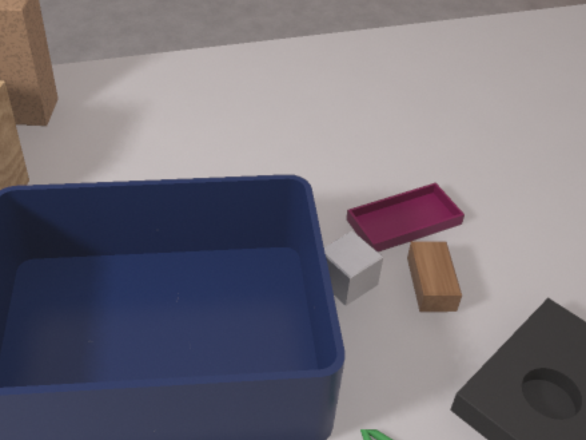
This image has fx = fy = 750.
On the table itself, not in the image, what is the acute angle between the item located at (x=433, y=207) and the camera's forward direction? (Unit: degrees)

Approx. 61°

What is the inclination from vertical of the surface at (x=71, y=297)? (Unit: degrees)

Approx. 90°

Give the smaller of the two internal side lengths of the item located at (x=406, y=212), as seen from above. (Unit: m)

Approx. 0.03 meters

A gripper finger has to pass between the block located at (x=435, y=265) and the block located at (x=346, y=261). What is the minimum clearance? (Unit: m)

Approx. 0.02 meters

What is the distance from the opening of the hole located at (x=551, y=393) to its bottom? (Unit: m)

Approx. 0.01 meters

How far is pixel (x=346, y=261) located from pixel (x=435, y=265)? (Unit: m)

Approx. 0.06 meters

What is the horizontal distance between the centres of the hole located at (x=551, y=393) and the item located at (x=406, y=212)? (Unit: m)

Approx. 0.16 meters

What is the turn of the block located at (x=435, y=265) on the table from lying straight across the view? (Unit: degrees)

Approx. 86°

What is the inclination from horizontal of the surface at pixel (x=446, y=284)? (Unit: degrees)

Approx. 0°

